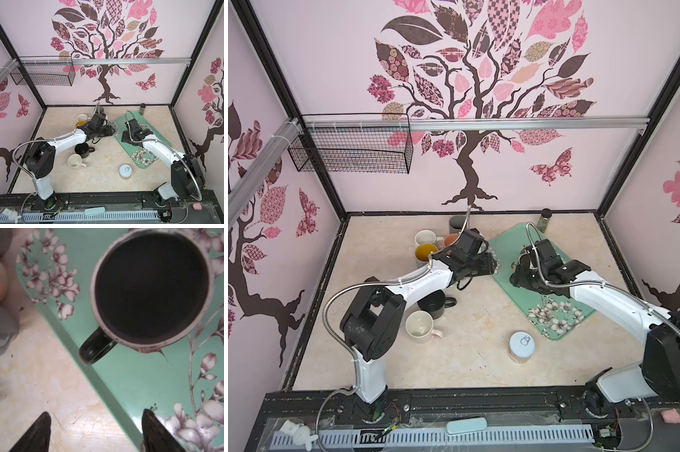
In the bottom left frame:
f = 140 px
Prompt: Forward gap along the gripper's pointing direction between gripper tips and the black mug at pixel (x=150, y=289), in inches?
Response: About 1.7 in

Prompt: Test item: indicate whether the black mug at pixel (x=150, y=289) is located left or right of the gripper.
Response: Right

